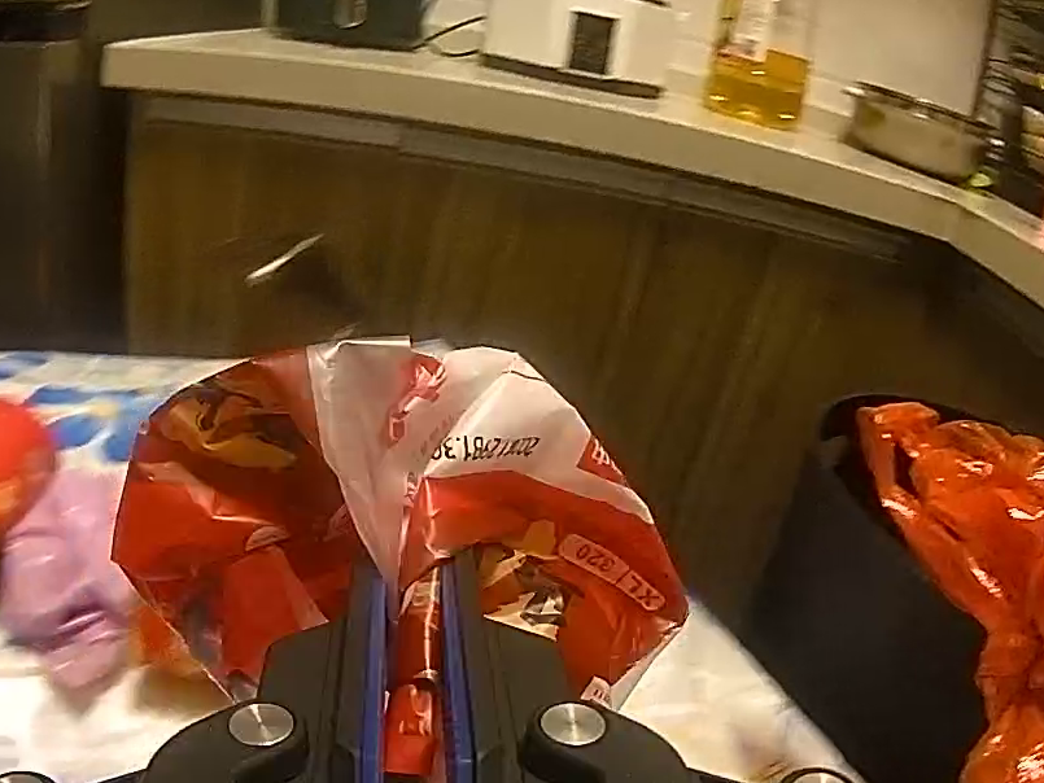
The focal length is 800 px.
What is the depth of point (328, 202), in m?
0.87
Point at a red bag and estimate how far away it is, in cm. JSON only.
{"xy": [1027, 532], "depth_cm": 15.5}
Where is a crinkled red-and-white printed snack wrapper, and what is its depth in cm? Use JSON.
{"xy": [300, 460], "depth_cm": 12.9}
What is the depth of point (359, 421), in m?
0.12
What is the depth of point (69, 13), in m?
0.72
